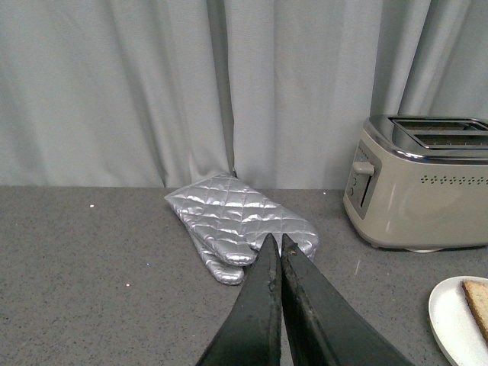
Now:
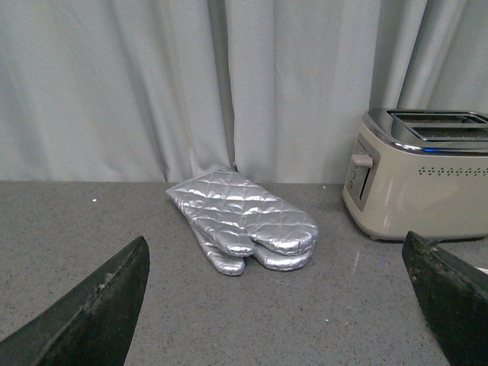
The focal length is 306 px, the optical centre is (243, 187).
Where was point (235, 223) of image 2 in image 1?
[235, 231]
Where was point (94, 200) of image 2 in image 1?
[92, 205]
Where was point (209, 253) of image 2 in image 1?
[207, 261]
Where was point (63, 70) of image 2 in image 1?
[61, 74]
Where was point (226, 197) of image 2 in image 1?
[225, 203]
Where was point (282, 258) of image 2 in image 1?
hidden
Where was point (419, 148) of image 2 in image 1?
[421, 156]
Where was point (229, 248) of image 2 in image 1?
[228, 257]
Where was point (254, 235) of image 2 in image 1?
[253, 244]
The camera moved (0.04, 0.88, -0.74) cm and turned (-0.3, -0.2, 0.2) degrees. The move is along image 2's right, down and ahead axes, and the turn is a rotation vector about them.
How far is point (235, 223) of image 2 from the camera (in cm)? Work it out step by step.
Match in image 1: (235, 231)
Lens distortion: small
Corrected for the turn = (235, 231) rotated by (0.3, 0.2, -0.2) degrees = (236, 229)
Parallax in y = 229 − 223 = 6 px, too small to triangulate
Depth by eye ≈ 50.8 cm
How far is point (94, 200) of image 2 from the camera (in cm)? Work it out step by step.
Match in image 1: (92, 205)
Lens distortion: small
Corrected for the turn = (92, 205) rotated by (0.3, 0.2, -0.2) degrees = (93, 204)
Parallax in y = 204 − 200 = 4 px, too small to triangulate
Depth by eye ≈ 60.5 cm
